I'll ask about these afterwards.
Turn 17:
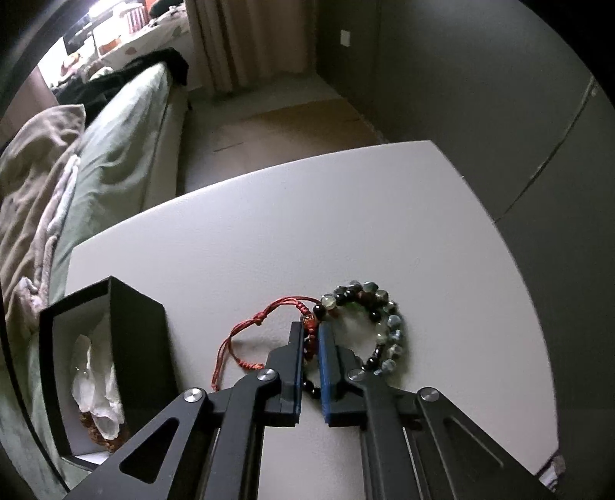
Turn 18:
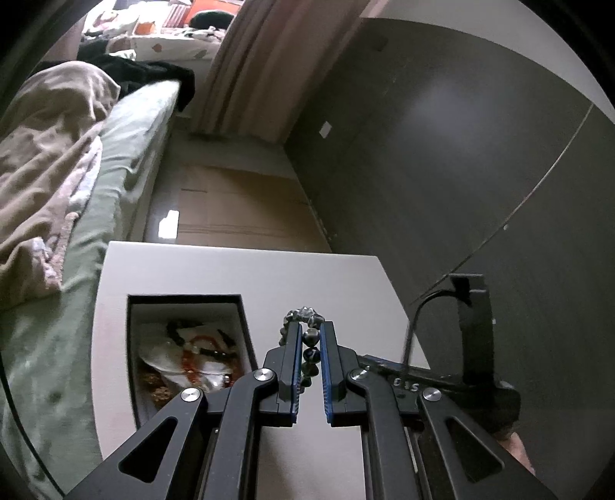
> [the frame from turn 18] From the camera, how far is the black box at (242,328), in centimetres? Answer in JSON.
{"estimate_cm": 19.0}
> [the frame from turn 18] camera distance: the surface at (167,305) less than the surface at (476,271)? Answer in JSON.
{"estimate": true}
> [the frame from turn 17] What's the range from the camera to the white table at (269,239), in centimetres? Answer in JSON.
{"estimate_cm": 17.0}
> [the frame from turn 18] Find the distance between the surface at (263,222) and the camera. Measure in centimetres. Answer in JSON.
{"estimate_cm": 103.7}
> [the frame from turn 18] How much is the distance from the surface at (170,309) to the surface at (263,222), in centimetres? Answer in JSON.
{"estimate_cm": 89.4}
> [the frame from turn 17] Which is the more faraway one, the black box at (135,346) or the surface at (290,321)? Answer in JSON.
{"estimate": "surface at (290,321)"}
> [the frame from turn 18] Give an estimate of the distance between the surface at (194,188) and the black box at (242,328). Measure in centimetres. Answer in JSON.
{"estimate_cm": 102.0}
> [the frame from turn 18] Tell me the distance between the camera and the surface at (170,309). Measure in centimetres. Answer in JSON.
{"estimate_cm": 17.9}
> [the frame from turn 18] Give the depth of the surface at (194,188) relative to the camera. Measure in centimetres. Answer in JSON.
{"estimate_cm": 97.8}
